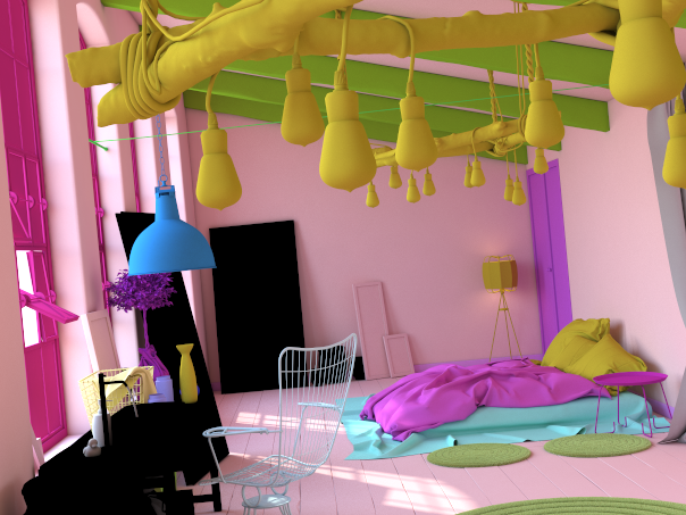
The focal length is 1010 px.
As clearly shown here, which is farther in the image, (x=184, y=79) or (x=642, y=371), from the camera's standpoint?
(x=642, y=371)

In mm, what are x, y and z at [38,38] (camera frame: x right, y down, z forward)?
(-1950, -1404, 6332)

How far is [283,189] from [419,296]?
233 centimetres

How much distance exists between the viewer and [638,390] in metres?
9.86

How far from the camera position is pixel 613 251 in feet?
33.6

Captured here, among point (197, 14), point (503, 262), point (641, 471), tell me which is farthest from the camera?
point (503, 262)

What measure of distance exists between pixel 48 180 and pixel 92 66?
4209 mm

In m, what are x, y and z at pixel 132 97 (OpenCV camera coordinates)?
(-0.49, -0.37, 2.30)

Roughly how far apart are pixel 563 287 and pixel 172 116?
206 inches

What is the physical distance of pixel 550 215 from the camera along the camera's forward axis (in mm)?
12718

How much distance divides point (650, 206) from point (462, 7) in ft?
9.33

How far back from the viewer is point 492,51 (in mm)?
7954

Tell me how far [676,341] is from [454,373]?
2161 millimetres

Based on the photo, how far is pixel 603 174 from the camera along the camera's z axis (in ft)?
33.9

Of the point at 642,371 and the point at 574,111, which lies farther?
the point at 574,111

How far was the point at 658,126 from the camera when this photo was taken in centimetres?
778

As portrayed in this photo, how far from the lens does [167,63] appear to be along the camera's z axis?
2.17 m

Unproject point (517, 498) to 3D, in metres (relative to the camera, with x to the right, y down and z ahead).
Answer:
(1.14, 1.58, 6.70)

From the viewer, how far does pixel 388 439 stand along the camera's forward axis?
9.09 metres

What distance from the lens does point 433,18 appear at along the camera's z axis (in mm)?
2478

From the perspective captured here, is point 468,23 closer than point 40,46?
Yes

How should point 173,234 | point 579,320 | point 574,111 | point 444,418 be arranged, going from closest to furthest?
point 173,234
point 444,418
point 574,111
point 579,320

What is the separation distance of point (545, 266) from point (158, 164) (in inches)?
214
